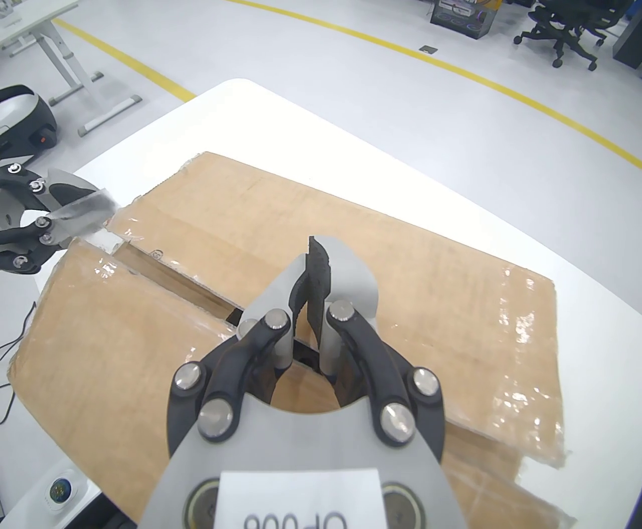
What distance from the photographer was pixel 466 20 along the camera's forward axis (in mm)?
1740

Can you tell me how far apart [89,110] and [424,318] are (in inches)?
95.44

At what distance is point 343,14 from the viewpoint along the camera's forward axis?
202.9 centimetres

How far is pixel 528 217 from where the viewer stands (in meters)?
1.053

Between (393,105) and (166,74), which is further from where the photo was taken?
(166,74)

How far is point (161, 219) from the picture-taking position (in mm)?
186

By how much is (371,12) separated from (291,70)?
122.7cm

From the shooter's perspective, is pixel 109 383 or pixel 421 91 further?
pixel 421 91

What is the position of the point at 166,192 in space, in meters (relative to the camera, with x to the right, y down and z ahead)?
(-0.122, -0.056, 0.201)

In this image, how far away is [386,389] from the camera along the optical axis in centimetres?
6.3

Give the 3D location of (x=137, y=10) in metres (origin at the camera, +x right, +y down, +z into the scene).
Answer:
(-1.981, -2.871, 2.470)

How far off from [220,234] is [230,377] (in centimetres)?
13.6

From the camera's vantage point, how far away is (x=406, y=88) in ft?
4.894

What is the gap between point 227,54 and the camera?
5.895 ft

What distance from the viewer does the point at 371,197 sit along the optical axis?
1.306ft

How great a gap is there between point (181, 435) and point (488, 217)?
453mm

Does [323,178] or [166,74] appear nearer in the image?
[323,178]
